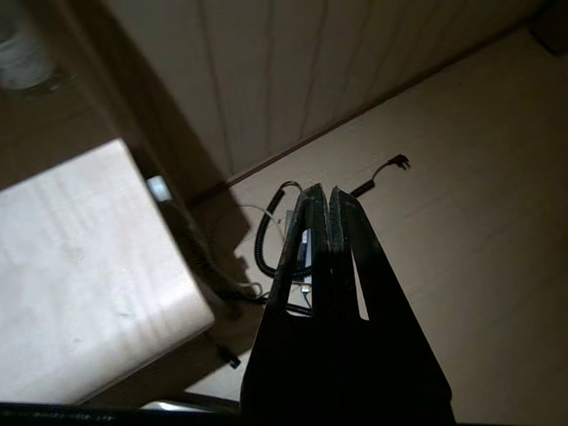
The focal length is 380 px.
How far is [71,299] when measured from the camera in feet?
1.176

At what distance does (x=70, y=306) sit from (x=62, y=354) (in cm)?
4.2

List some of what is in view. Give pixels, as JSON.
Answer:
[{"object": "coiled black cable", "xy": [260, 241]}]

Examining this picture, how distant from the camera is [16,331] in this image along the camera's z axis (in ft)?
1.144

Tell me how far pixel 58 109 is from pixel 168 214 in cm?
17.9

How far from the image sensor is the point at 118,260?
371 millimetres

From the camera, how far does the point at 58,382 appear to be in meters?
0.334

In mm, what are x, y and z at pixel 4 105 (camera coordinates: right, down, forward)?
(-309, -119, 424)

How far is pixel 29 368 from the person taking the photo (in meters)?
0.338

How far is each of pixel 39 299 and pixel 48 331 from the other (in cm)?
3.1

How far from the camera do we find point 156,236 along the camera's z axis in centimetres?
37.9

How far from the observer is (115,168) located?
407 mm

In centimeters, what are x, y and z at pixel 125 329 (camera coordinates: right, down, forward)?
(-14.4, 10.6, 34.8)

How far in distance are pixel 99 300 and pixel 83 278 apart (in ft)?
0.090

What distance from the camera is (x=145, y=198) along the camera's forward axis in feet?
1.291
